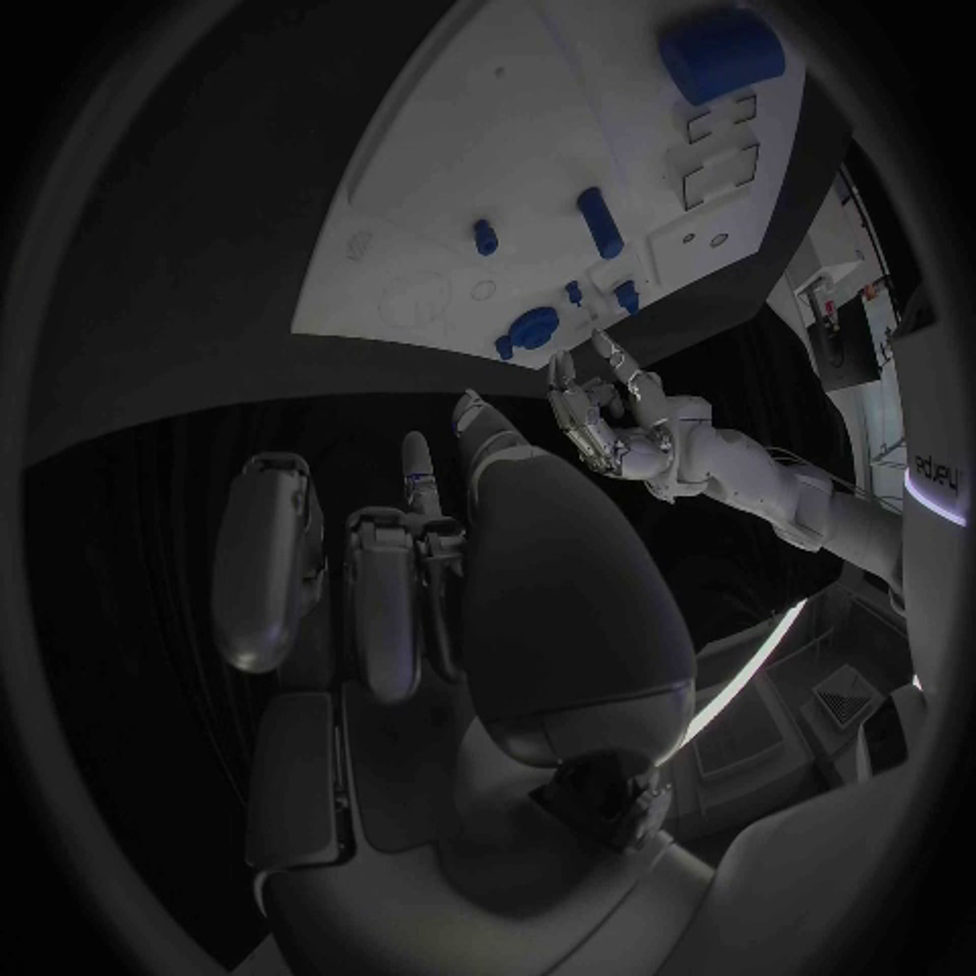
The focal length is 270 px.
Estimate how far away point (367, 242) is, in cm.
13.6
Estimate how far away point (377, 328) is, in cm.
21.8
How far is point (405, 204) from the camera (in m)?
0.111
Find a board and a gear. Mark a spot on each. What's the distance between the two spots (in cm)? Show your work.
Board: at (428, 204), depth ≈ 11.5 cm
Gear: at (535, 328), depth ≈ 28.6 cm
Offset across the image ≈ 9.3 cm
Depth offset = 28.6 - 11.5 = 17.1 cm
Distance = √(offset across the image² + depth offset²) = √(9.3² + 17.1²) = 19.5 cm
